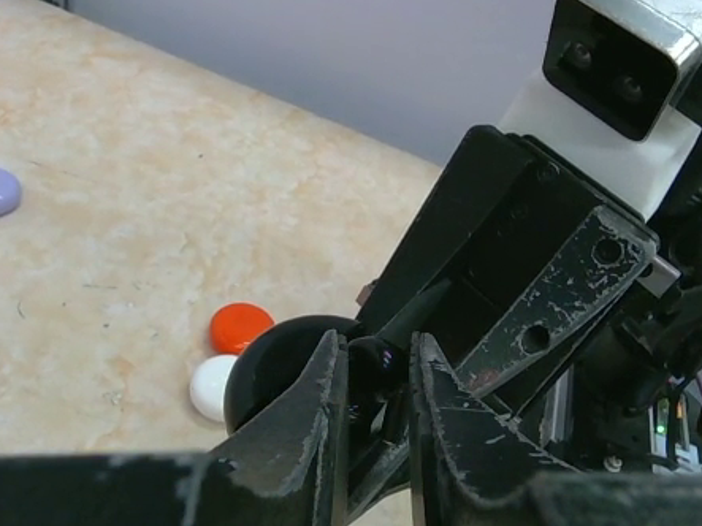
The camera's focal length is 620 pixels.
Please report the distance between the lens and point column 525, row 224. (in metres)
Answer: Approximately 0.197 m.
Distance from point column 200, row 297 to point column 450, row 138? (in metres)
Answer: Straight line: 0.410 m.
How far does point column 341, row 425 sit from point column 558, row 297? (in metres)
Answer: 0.101 m or so.
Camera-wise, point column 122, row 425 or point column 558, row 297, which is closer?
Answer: That's point column 558, row 297.
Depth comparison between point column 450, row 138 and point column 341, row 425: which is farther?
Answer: Point column 450, row 138 is further.
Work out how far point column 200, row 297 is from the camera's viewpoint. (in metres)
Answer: 0.492 m from the camera.
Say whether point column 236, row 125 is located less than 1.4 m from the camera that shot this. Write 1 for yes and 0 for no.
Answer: 1
